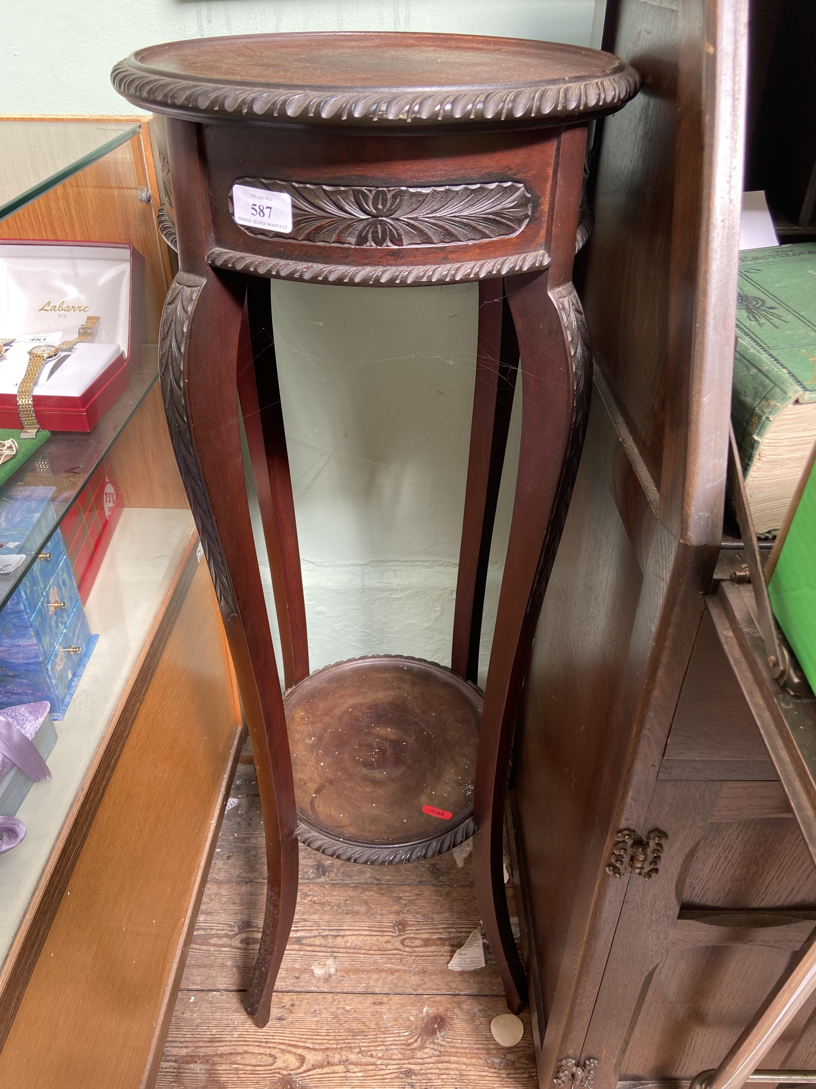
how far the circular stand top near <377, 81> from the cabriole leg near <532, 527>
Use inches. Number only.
15.0

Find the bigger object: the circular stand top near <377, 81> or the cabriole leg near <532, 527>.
cabriole leg

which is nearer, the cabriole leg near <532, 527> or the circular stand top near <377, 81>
circular stand top

